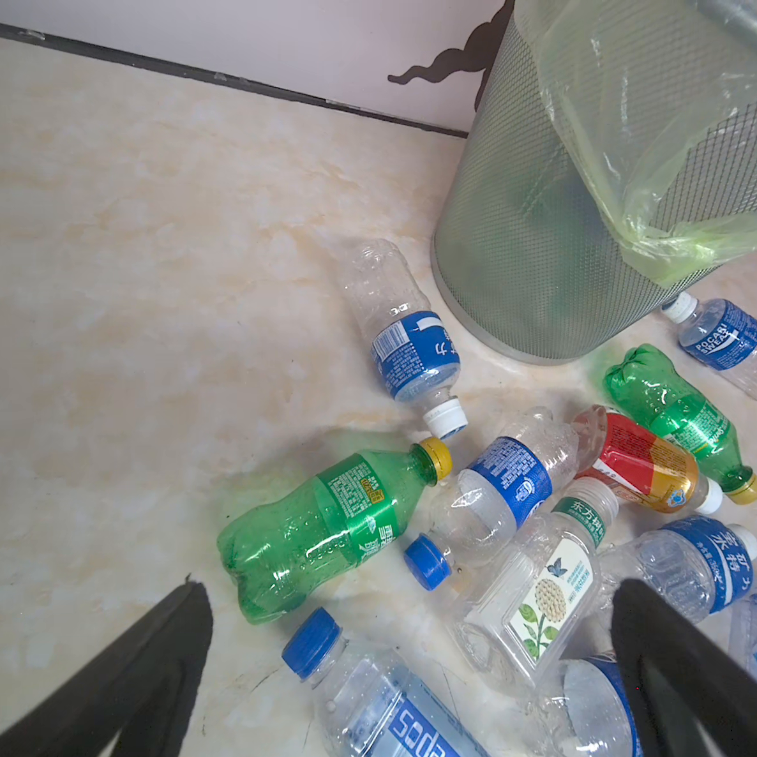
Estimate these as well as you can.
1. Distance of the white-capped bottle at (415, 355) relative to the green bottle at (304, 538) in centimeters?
14.1 cm
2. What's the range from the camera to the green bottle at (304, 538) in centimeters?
25.3 cm
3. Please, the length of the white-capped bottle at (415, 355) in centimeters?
16.3 cm
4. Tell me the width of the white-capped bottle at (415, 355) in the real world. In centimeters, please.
6.0 cm
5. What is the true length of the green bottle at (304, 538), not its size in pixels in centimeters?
15.3 cm
